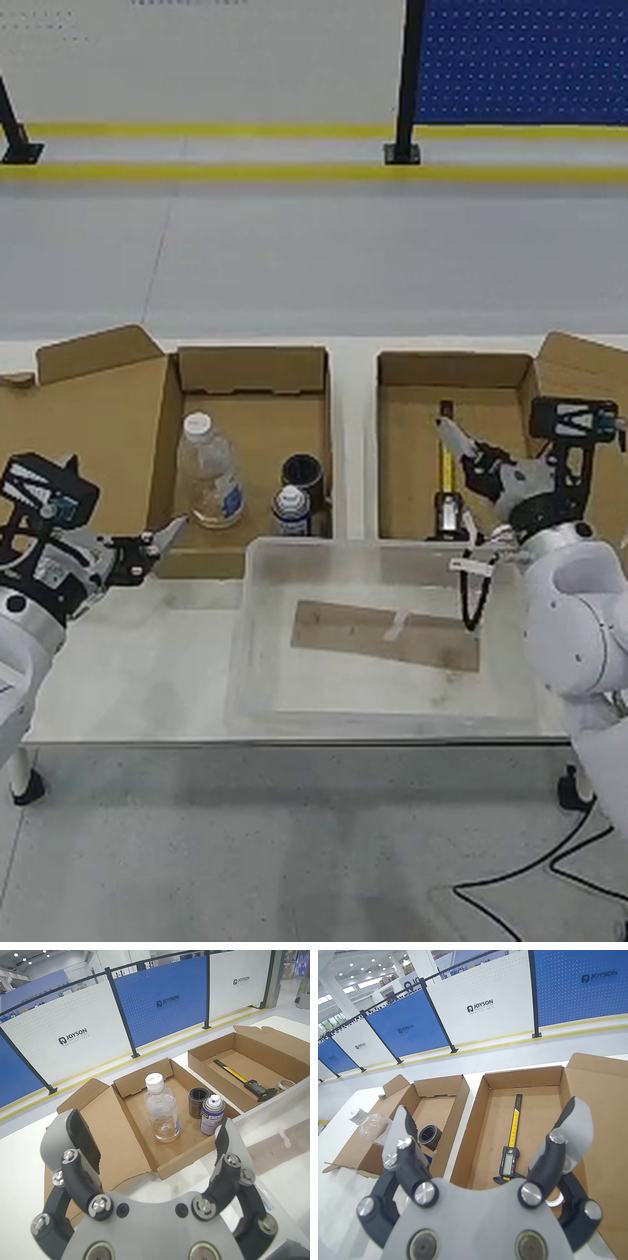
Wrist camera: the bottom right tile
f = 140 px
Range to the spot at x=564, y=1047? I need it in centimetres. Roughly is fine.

165 centimetres

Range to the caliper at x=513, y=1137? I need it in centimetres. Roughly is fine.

32 centimetres

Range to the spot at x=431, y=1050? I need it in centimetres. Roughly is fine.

290 centimetres

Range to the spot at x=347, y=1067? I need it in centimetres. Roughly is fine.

409 centimetres

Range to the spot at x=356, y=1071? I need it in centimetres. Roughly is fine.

422 centimetres

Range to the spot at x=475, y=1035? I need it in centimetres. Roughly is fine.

237 centimetres

